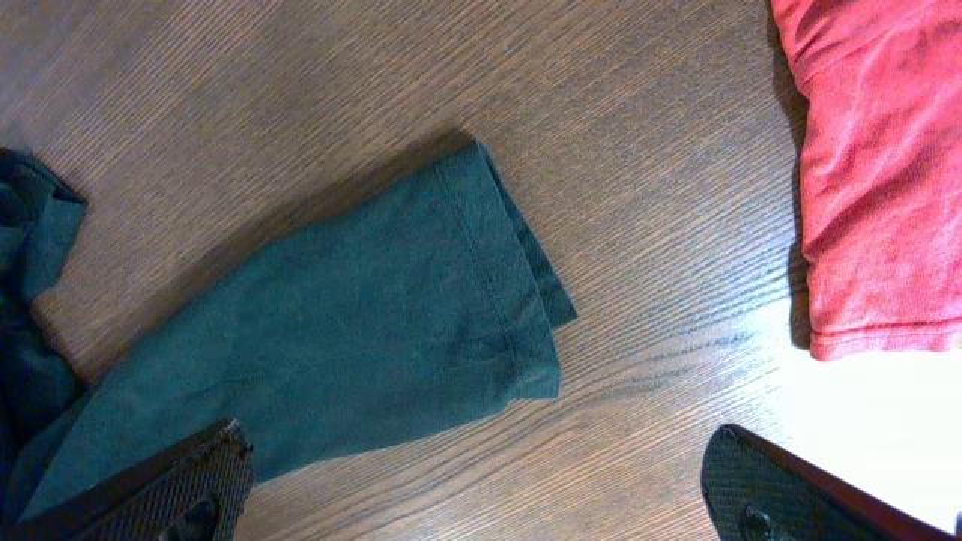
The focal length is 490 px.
For alignment with the cloth located at <874, 50>, what lateral step should the arm take in centimeters? right by 17.0
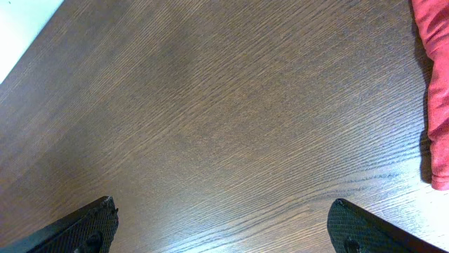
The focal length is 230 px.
For alignment with the cloth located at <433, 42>, what lateral step should the arm take in centimeters? right by 18.6
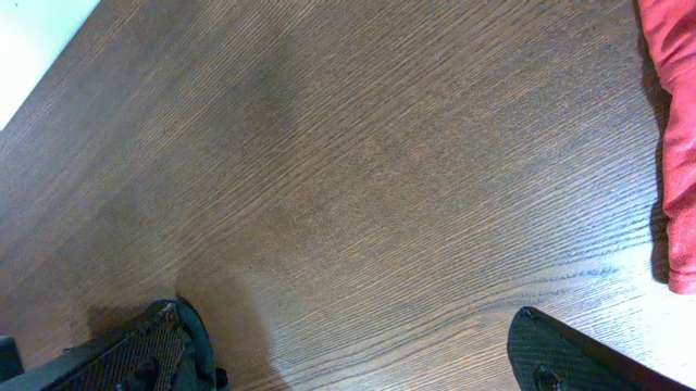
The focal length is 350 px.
For alignment with the cloth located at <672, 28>, what lateral step should the arm take in centimeters? right by 18.4
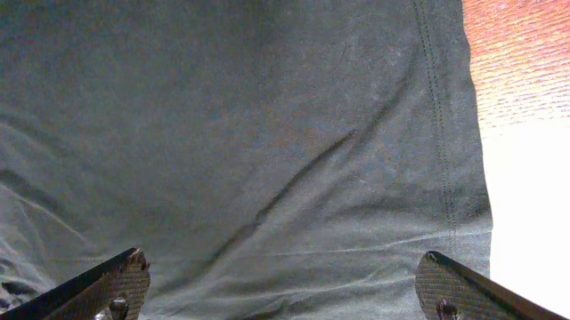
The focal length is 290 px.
For alignment with the cloth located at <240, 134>, what lateral step should the arm take in centimeters? left by 3.4
